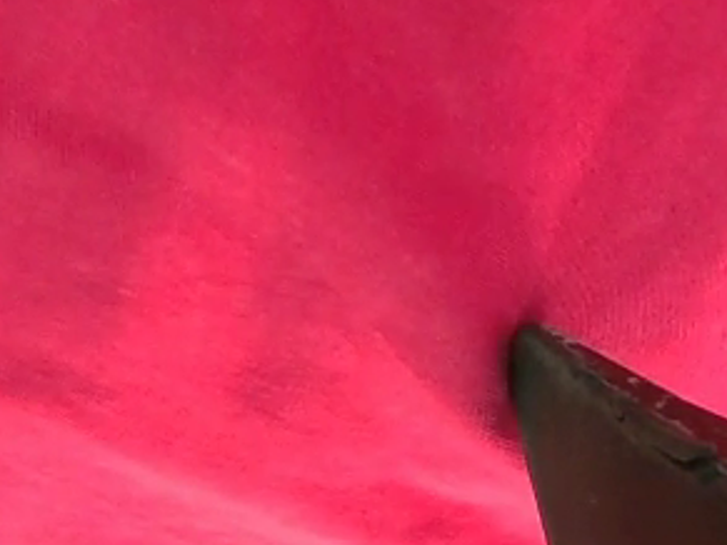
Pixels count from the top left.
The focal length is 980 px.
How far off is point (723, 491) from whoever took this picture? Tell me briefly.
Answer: Close to 9.3 centimetres.
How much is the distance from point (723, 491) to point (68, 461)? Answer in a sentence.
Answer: It's about 11.2 centimetres.
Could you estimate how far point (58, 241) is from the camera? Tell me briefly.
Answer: Roughly 14.3 centimetres from the viewpoint.
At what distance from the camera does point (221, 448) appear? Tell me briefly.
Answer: Looks like 16.3 centimetres.
